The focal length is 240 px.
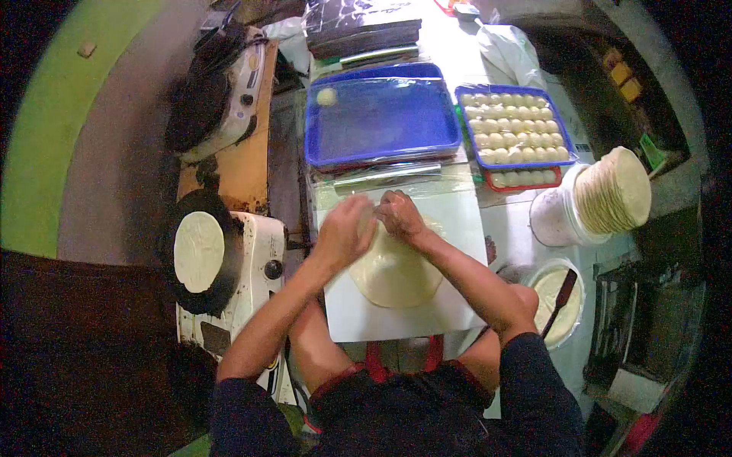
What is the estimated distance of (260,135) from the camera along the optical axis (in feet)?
2.208

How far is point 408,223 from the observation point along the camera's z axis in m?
0.454

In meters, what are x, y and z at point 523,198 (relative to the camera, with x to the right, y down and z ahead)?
(0.772, -0.141, 0.902)

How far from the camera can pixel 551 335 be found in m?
0.471

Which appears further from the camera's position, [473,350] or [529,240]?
[529,240]

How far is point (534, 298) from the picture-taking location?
0.426m

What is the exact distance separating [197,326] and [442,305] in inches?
26.61

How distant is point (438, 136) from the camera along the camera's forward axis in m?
0.518

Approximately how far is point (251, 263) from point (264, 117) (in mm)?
485

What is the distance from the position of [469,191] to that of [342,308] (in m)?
0.412

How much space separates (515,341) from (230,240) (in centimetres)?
64.0

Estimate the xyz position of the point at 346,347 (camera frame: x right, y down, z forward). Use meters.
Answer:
(-0.032, 0.290, 0.520)

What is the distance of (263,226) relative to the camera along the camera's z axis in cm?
54.5

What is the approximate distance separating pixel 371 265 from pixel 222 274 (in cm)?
37.9

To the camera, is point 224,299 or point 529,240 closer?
point 224,299

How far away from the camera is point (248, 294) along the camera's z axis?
20.05 inches

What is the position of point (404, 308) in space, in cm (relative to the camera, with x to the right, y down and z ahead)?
(10.3, 18.3, 50.9)

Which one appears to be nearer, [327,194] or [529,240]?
[327,194]

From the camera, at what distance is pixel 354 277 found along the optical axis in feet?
1.780

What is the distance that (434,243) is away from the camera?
0.431 meters

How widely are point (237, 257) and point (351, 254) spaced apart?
0.326 m
